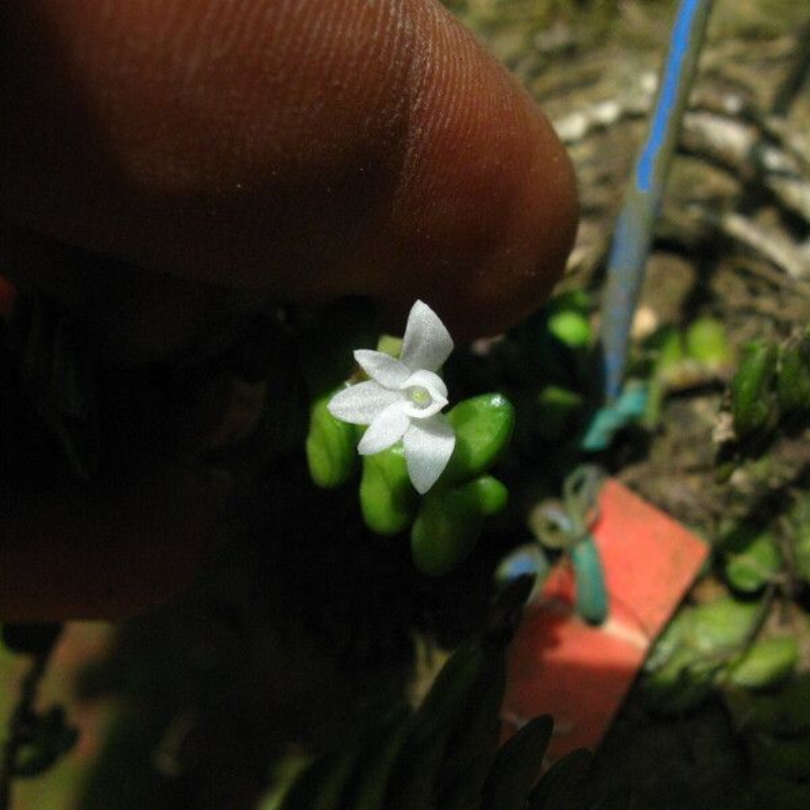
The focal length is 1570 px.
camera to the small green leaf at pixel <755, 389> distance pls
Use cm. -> 11.3 cm.
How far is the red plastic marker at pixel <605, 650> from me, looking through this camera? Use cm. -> 12.8 cm.
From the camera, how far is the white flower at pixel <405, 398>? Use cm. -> 9.6 cm.
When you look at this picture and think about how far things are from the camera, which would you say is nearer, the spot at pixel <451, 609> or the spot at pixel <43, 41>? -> The spot at pixel <43, 41>.
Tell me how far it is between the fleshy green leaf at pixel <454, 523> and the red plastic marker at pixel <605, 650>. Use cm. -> 3.3 cm.
